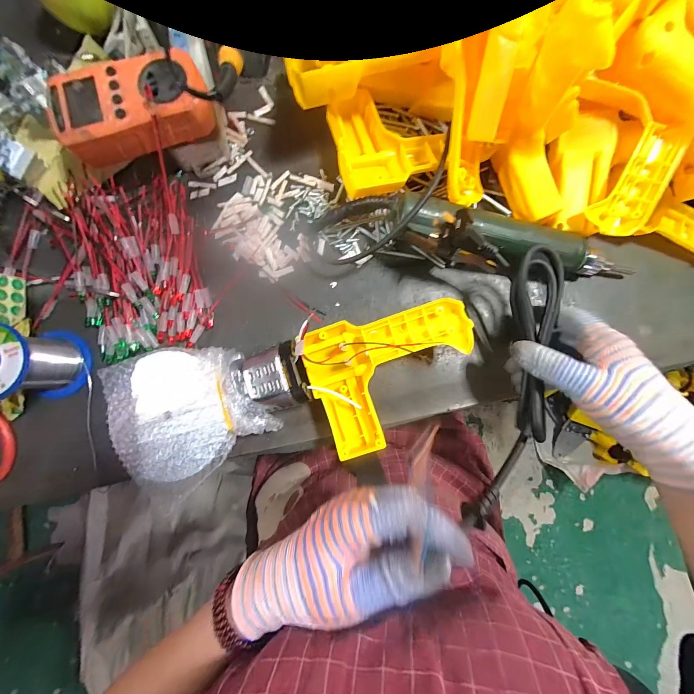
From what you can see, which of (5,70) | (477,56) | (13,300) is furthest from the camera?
(5,70)

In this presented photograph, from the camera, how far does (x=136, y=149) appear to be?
269 mm

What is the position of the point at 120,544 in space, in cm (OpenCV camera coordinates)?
(-77.3, 67.4, 100.1)

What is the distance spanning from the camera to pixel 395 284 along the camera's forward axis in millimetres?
306

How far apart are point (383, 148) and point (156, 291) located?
27.0 cm

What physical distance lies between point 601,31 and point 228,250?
0.309 m

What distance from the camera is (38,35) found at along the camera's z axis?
0.327 meters

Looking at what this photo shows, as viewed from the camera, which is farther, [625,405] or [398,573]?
[625,405]

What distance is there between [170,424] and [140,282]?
143 mm

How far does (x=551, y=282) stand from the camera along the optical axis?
0.817 ft

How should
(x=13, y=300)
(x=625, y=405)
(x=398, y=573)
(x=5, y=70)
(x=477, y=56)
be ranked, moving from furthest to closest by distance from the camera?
(x=5, y=70) → (x=13, y=300) → (x=477, y=56) → (x=625, y=405) → (x=398, y=573)

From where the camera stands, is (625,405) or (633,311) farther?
(633,311)

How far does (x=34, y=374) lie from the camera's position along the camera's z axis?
0.249 meters

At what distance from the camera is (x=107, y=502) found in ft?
3.237

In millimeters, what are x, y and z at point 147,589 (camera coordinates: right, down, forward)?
(-684, 832, 1009)

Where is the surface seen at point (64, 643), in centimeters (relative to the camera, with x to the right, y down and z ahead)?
(-105.0, 110.1, 109.2)

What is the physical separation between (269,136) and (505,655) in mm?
458

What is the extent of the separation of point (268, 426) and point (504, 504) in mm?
1095

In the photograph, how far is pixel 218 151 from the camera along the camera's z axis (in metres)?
0.297

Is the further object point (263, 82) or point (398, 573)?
point (263, 82)

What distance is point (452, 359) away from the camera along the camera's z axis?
29.7cm

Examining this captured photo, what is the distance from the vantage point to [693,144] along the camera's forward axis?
25.4cm

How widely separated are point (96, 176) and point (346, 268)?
10.04 inches
